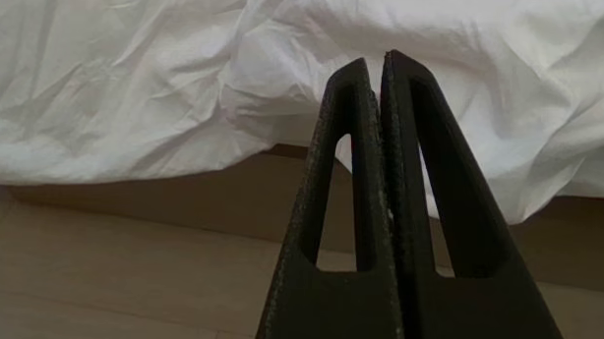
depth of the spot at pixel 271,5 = 14.0in
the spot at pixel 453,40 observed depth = 10.2in
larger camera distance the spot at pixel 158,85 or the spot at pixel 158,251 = the spot at pixel 158,251
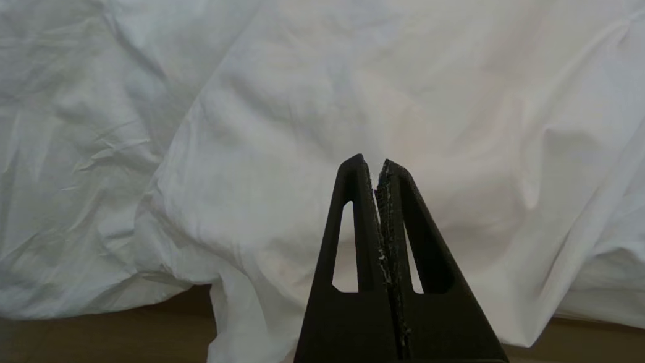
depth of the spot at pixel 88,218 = 15.7in
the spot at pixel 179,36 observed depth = 11.7in
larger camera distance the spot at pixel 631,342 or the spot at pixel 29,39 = the spot at pixel 631,342
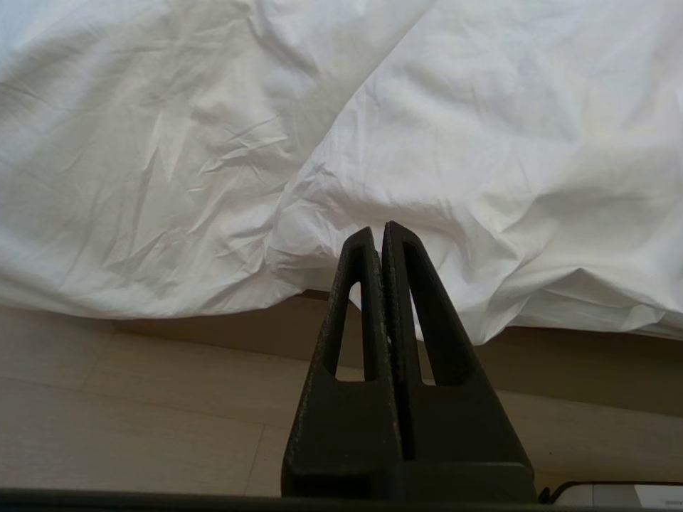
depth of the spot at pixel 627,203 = 11.0in
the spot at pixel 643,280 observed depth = 12.0in
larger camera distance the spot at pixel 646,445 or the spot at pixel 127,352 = the spot at pixel 127,352
